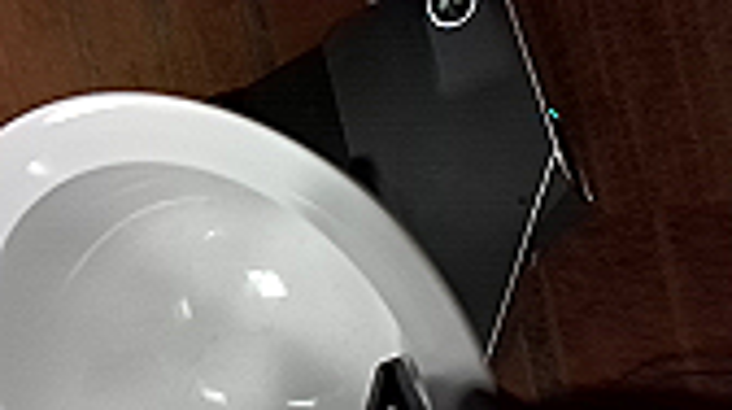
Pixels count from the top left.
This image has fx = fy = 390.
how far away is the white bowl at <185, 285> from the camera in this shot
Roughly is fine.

Close to 0.16 m.

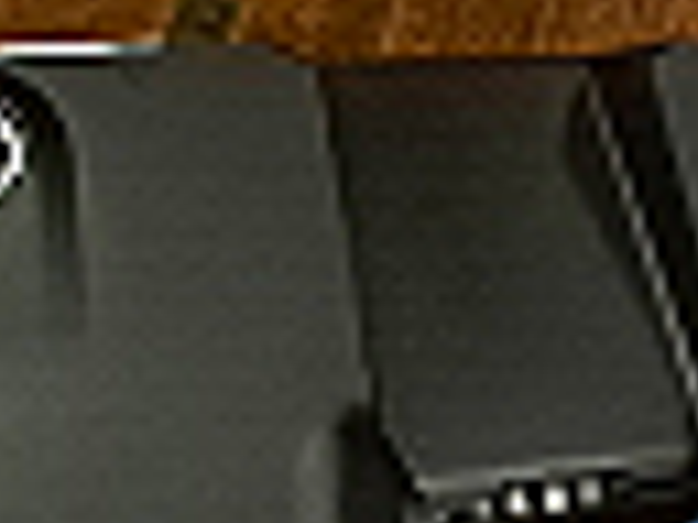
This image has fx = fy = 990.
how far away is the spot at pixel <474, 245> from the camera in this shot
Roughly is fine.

Close to 0.52 m.

